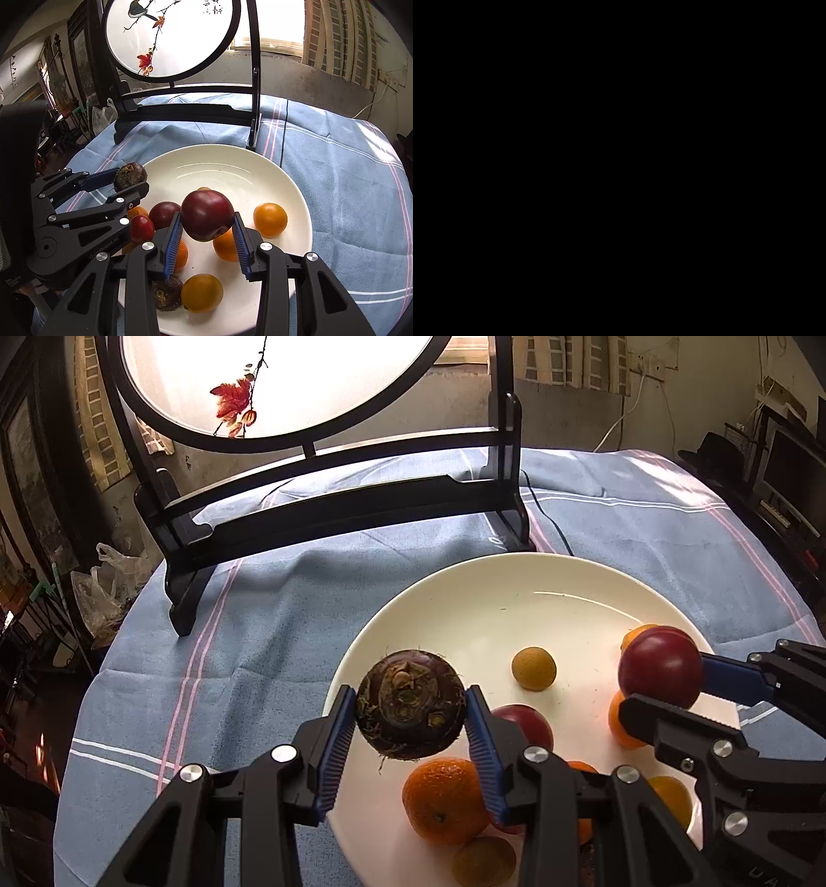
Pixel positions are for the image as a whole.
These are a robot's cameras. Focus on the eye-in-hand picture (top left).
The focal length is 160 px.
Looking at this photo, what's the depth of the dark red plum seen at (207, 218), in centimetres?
I'd estimate 10.0 centimetres.

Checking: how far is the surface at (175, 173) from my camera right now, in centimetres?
It's about 24.4 centimetres away.

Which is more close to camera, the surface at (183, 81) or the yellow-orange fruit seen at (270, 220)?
The yellow-orange fruit seen at (270, 220) is the nearer one.

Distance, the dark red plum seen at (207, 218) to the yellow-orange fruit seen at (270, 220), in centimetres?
That's roughly 8.4 centimetres.

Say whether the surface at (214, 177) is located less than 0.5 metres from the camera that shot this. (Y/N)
Y

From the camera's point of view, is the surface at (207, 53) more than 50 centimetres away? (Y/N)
N

